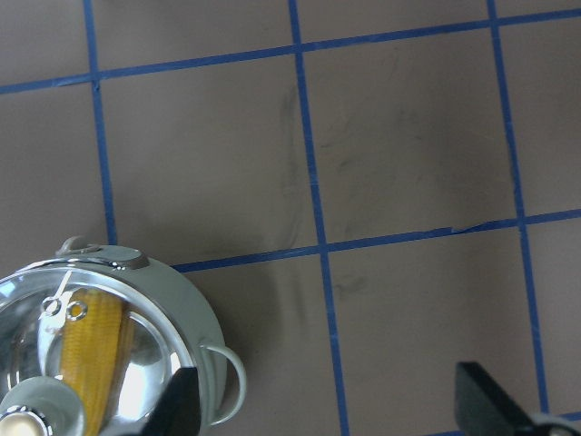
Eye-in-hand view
(1) Estimate the real-world distance between point (81, 30) and point (91, 370). Reply in plain English.
Solution: Roughly 380 mm in a straight line.
(2) Work out which of the corn at (92, 345) and point (360, 157) is closer to the camera. Reply in plain English.
Solution: The corn at (92, 345), I think.
(3) Between the pot at (195, 318) and point (238, 275), which is at greater depth? Reply in plain English.
Solution: The farther one is point (238, 275).
(4) Point (39, 94) nearer to the lens than point (91, 370)? (yes/no)
Solution: no
(5) Can you measure the pot at (195, 318) to the corn at (92, 345)? Reply in plain English.
Solution: Roughly 102 mm in a straight line.
(6) What distance separates point (81, 30) from the camera? Reply in plain English.
Solution: Maybe 489 mm.
(7) Guess how far point (265, 133) is from the lens. Reply in plain English.
Solution: I'd estimate 490 mm.
(8) Any idea how far point (360, 157) is from point (265, 133)? Reply in plain English.
Solution: Somewhere around 115 mm.
